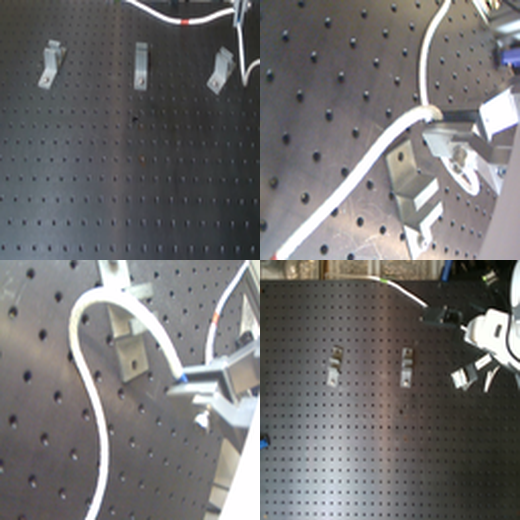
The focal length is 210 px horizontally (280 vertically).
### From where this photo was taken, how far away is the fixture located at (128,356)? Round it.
~0.17 meters

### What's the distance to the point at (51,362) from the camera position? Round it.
~0.14 meters

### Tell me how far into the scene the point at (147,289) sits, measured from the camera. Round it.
~0.15 meters

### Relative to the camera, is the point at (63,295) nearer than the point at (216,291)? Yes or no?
Yes

